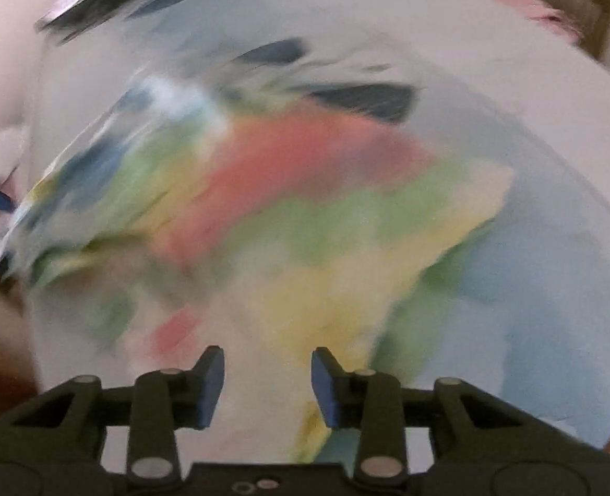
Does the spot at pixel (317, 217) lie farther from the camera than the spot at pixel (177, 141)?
No

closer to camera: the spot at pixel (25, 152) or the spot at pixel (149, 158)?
spot at pixel (149, 158)

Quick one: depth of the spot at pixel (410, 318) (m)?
0.260

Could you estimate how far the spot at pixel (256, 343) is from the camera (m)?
0.265

